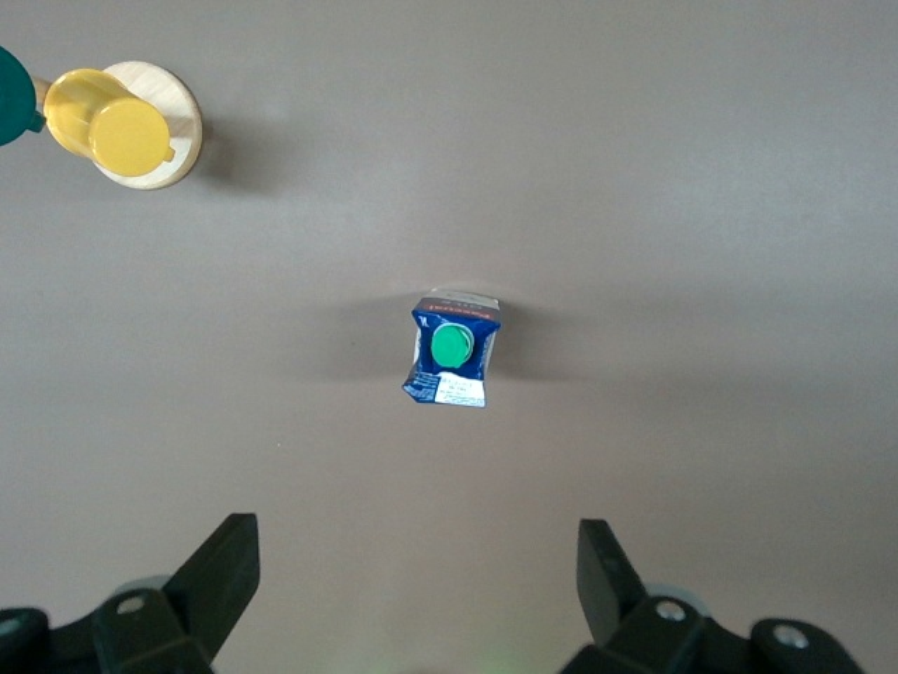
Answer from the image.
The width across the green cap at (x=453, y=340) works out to 0.032m.
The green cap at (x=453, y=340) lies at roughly 0.415m from the camera.
